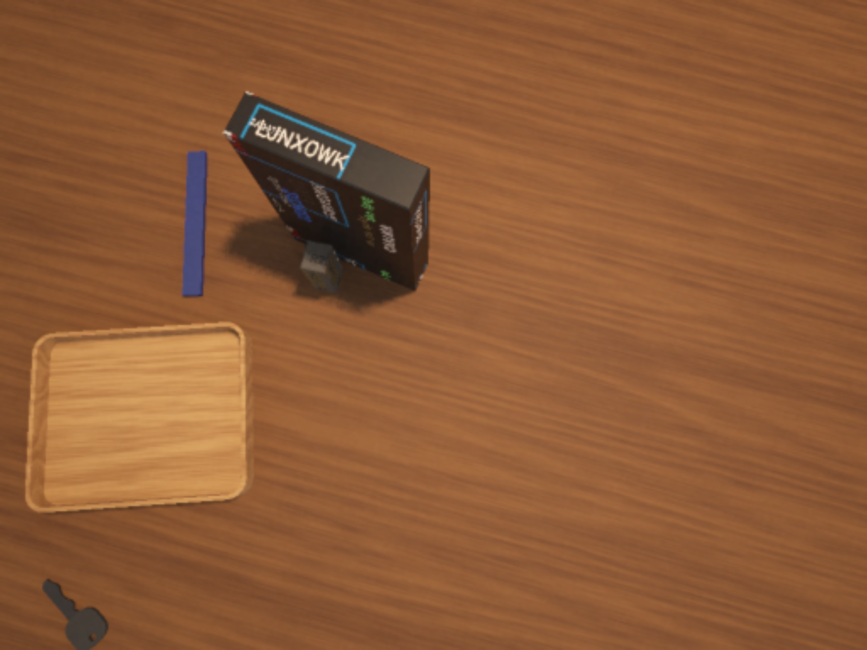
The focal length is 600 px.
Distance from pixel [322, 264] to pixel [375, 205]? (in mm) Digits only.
92
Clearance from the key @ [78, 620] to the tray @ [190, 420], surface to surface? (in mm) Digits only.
41
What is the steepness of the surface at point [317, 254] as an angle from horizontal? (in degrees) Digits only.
1
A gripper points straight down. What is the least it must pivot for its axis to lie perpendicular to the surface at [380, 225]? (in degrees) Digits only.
90
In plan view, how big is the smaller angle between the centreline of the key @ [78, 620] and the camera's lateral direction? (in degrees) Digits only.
45
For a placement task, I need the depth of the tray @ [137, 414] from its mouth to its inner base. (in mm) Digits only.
14
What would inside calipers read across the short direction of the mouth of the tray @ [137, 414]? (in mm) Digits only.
104
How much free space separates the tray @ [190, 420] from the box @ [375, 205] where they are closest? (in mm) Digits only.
69
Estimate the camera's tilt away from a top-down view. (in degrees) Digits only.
10
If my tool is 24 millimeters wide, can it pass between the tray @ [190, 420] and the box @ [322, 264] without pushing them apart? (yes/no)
yes
